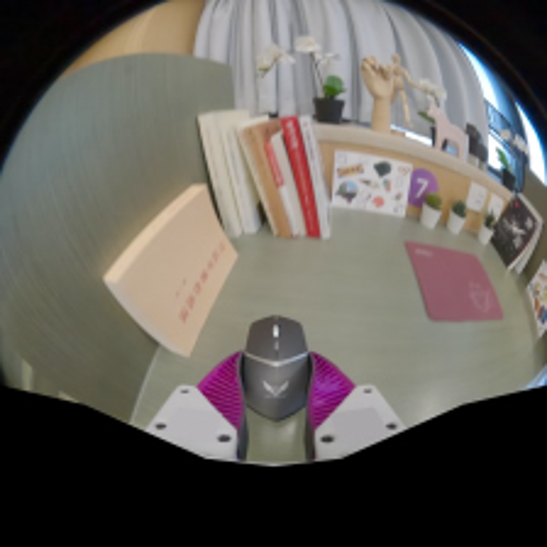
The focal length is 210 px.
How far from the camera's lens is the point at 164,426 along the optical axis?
0.205 ft

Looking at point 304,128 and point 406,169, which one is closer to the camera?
point 304,128

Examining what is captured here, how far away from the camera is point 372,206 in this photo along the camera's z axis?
0.503 m

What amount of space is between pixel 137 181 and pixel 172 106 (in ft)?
0.438

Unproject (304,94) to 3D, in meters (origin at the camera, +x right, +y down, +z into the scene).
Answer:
(0.122, -0.723, 0.625)

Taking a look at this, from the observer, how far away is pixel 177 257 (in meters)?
0.259

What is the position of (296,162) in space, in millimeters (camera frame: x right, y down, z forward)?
(38, -187, 327)

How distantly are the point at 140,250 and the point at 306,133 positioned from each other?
29.4 centimetres

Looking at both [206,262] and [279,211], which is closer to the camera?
[206,262]

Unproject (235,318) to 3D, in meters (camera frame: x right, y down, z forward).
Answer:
(-0.057, 0.068, 0.308)

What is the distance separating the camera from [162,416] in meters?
0.068

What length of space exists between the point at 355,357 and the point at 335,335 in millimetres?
42

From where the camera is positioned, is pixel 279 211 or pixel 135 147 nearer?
pixel 135 147

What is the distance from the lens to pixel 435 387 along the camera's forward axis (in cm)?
19.2

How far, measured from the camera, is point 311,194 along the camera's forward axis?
36.4 cm

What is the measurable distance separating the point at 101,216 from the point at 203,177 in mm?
229

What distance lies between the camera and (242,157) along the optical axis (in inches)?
13.52

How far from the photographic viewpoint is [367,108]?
557 mm

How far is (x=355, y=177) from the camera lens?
47.1cm

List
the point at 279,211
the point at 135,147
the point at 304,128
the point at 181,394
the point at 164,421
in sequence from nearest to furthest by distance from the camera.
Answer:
1. the point at 164,421
2. the point at 181,394
3. the point at 135,147
4. the point at 304,128
5. the point at 279,211

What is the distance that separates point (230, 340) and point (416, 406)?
0.273 meters

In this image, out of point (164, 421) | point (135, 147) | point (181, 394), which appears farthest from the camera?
point (135, 147)

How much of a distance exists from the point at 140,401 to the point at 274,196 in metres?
0.407
